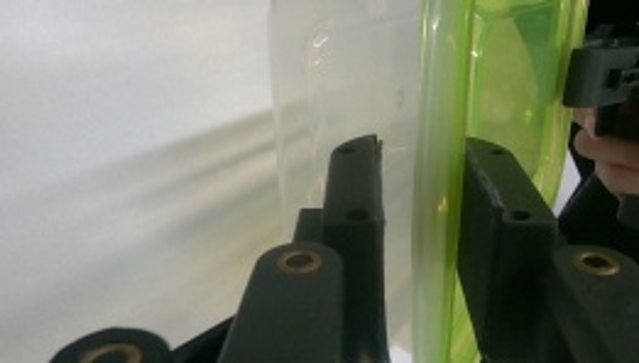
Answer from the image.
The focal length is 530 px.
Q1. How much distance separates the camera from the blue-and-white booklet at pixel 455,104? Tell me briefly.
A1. I don't see a blue-and-white booklet.

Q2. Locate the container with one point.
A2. 439,133

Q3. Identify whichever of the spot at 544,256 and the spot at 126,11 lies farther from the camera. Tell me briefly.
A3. Looks like the spot at 126,11.

